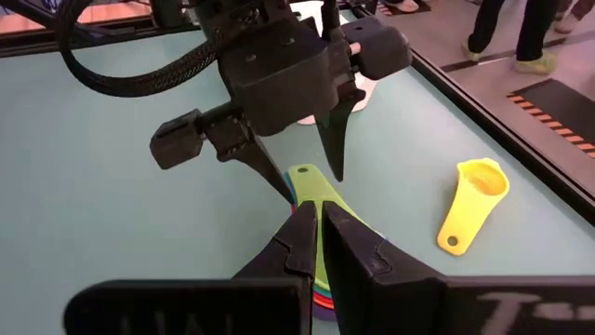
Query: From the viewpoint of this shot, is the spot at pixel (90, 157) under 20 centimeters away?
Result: no
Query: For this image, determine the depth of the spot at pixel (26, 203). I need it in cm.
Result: 32.6 centimeters
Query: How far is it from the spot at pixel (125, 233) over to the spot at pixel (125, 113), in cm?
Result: 19.1 centimeters
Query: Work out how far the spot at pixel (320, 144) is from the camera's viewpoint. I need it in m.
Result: 0.401 meters
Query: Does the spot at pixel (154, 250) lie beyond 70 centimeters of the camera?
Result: no
